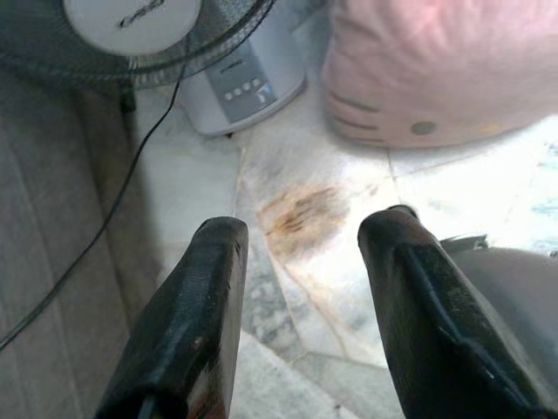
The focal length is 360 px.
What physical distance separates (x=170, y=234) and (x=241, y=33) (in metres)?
0.427

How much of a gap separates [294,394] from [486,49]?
59.9cm

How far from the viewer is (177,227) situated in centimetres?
68.1

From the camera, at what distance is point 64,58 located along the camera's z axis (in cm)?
31.1

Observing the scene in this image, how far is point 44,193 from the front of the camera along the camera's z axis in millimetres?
373

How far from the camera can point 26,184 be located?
1.166ft

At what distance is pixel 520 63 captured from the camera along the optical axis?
36.5 cm

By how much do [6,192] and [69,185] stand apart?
0.077 meters

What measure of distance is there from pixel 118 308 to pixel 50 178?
0.637ft

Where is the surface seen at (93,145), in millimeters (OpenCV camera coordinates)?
(-265, -89, 495)

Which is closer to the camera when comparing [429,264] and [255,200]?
[429,264]

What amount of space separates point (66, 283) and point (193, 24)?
11.64 inches

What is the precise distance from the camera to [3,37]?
0.287m

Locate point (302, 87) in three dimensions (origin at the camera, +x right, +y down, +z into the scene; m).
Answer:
(0.038, -0.216, 0.631)

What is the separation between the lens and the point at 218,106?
617mm

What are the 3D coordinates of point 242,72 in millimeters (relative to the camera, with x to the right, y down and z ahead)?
(-66, -233, 601)

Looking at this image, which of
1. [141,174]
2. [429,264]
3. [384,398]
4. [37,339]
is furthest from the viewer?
[141,174]

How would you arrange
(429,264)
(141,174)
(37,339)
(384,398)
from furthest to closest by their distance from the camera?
(141,174), (384,398), (37,339), (429,264)

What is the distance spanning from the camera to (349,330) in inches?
24.45

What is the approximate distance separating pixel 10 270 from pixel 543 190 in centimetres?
72.9

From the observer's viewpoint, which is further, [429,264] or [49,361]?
[49,361]

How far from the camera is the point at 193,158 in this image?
2.210 ft
